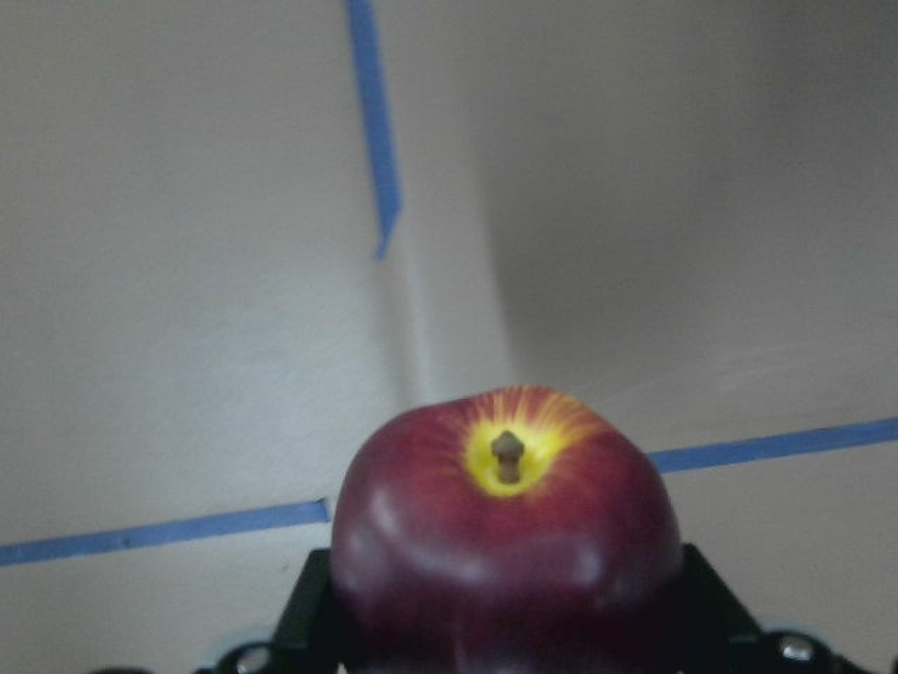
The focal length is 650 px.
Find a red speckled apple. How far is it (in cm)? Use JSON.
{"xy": [507, 541], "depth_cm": 12.0}
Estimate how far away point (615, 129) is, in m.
0.232
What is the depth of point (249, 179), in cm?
24.0
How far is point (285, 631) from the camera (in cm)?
11.6
